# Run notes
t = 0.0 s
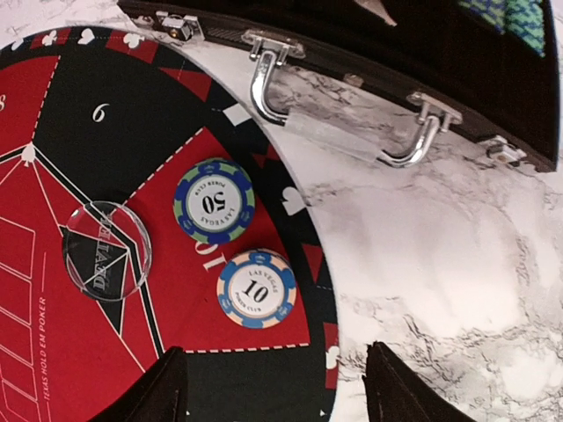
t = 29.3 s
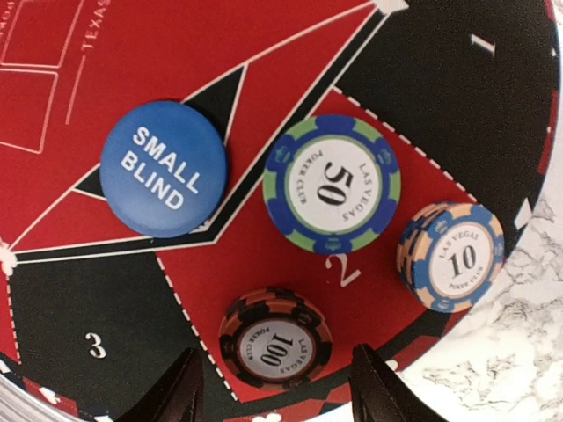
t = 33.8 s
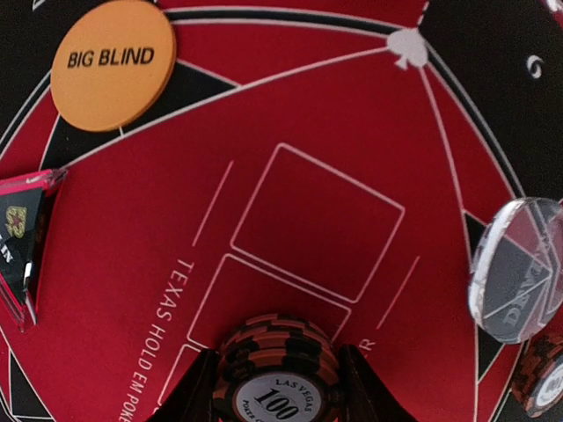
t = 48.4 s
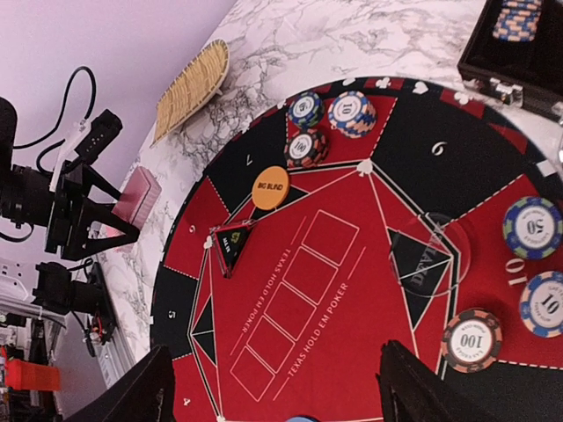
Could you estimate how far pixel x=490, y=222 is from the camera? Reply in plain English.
Close to 6.9 inches.

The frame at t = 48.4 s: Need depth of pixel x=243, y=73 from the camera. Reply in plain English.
I'd estimate 17.7 inches.

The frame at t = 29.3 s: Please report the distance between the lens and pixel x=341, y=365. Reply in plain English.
Close to 4.5 inches.

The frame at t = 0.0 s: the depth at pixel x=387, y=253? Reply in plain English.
6.6 inches from the camera.

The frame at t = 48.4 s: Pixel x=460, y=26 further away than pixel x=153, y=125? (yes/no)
No

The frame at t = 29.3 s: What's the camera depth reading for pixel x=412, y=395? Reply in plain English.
About 2.4 inches.

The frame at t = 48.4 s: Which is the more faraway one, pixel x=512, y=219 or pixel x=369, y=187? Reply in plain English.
I think pixel x=369, y=187.

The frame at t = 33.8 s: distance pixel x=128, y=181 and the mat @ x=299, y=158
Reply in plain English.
Somewhere around 2.1 inches.

